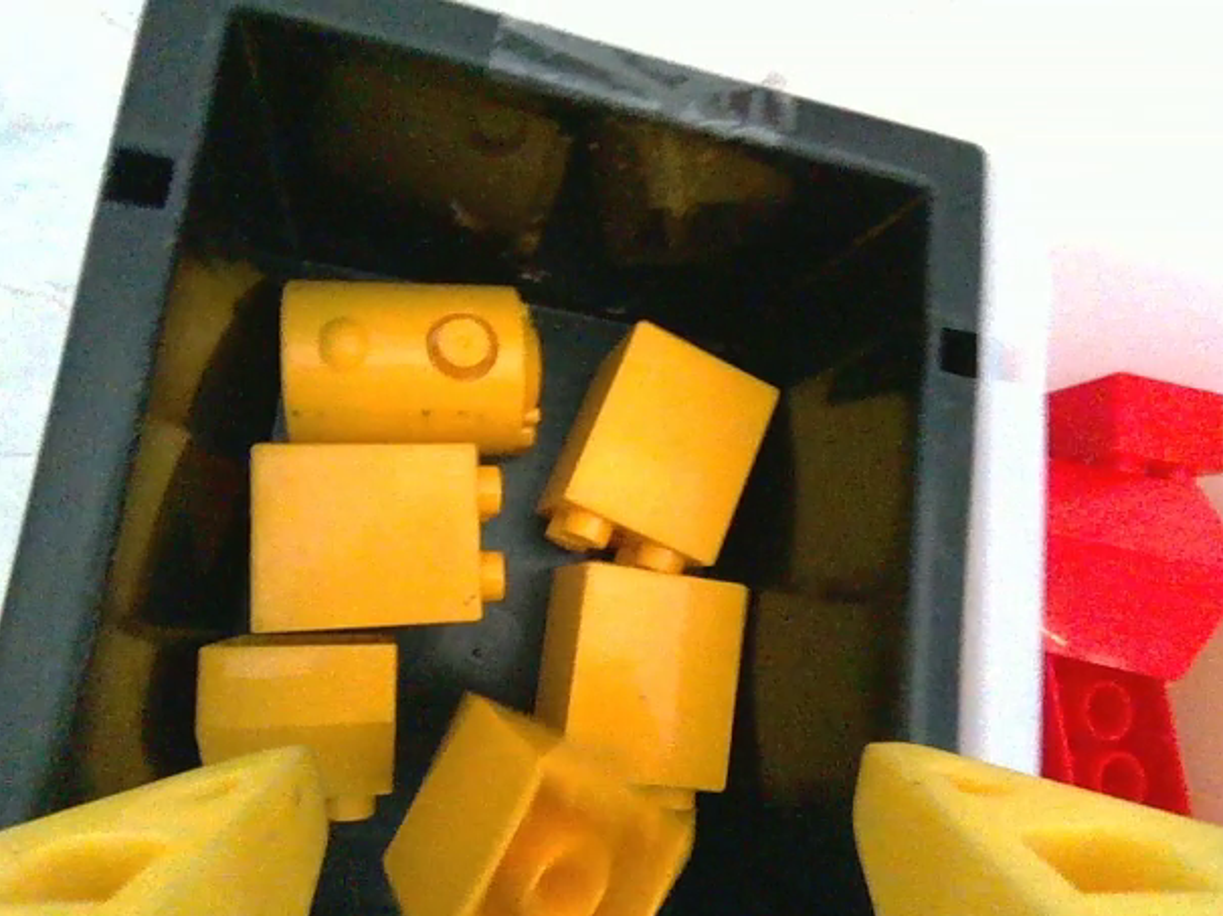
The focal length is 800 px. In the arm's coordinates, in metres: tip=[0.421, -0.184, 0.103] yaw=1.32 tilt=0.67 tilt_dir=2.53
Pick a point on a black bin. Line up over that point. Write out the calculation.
Black bin: at (59, 546)
Spot straight below the gripper: (485, 714)
Offset right in the image ≈ -0.061 m
Offset up in the image ≈ 0.029 m
Image right, in the arm's axes = (cos(yaw), sin(yaw)) = (cos(1.32), sin(1.32)) = (0.248, 0.969)
Image up, in the arm's axes = (-sin(yaw), cos(yaw)) = (-0.969, 0.248)
Move = offset right × image right + offset up × image up = -0.061 × (0.248, 0.969) + 0.029 × (-0.969, 0.248) = (-0.043, -0.052) m
New position = tip + move = (0.421, -0.184) + (-0.043, -0.052) = (0.378, -0.236) m
Length of the move = √((-0.043)² + (-0.052)²) = 0.067 m
Lined up before moving (within 0.02 m)? 0.067 ≥ 0.02, so no
